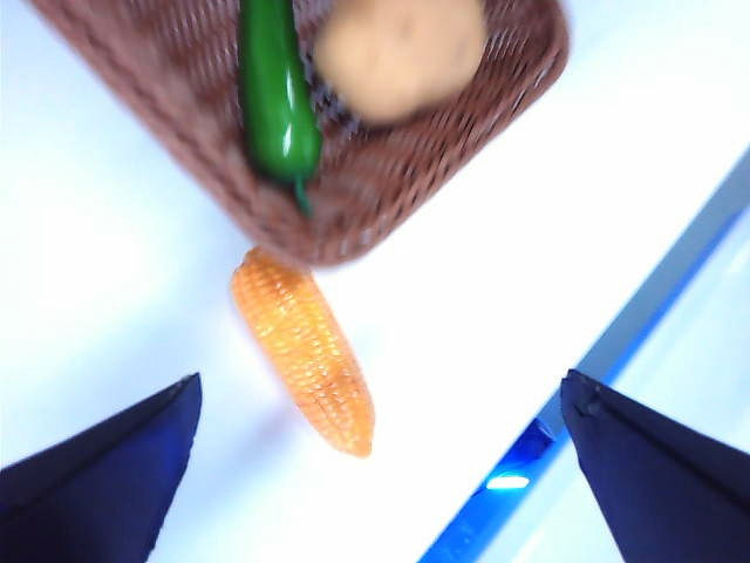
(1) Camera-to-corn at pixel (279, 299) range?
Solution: About 0.274 m from the camera.
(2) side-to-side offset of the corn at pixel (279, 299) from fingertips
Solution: Probably 0.054 m left.
